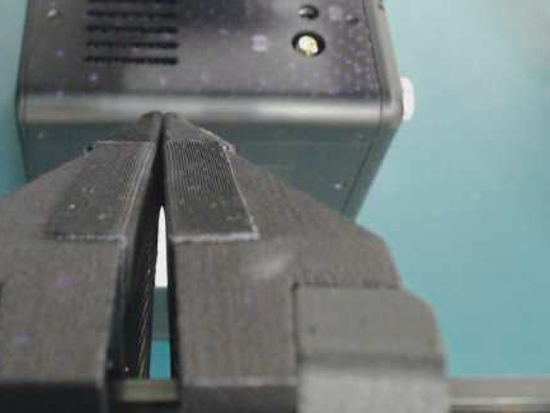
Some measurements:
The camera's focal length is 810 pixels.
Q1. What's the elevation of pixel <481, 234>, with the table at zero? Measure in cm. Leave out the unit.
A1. 0.0

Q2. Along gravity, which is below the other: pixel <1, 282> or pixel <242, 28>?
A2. pixel <242, 28>

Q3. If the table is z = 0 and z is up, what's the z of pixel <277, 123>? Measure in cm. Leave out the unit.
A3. 18.0

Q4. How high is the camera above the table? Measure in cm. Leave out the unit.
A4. 38.3

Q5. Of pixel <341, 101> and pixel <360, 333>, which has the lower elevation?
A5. pixel <341, 101>

